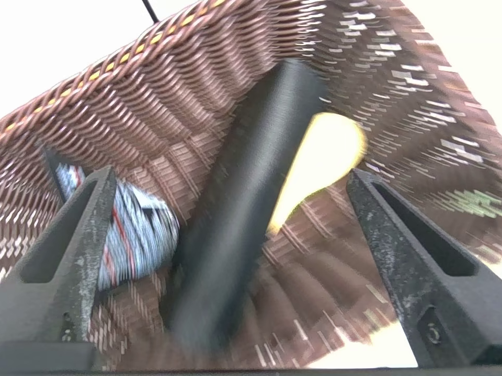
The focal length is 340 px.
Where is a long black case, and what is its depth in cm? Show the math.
Location: (239, 198)
Edge pixels: (185, 342), (294, 59)
Size in pixels = sqrt((294 - 185)**2 + (342 - 59)**2) = 303 px
Actual size ~ 18.3 cm
Distance from the camera = focal length * actual size / size in pixels = 340 * 18.3 / 303 = 20.5 cm
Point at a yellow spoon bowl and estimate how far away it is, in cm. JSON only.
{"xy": [322, 151], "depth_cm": 23.0}
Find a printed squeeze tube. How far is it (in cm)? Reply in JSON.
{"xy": [139, 229], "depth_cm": 19.1}
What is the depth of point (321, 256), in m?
0.232
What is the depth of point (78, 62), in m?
0.339
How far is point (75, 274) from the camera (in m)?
0.118
